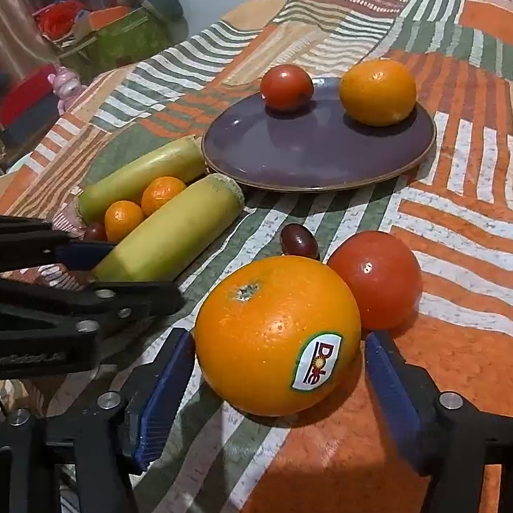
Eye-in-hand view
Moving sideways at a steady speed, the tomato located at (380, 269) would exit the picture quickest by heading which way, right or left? right
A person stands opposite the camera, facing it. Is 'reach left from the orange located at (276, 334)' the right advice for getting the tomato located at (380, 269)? yes
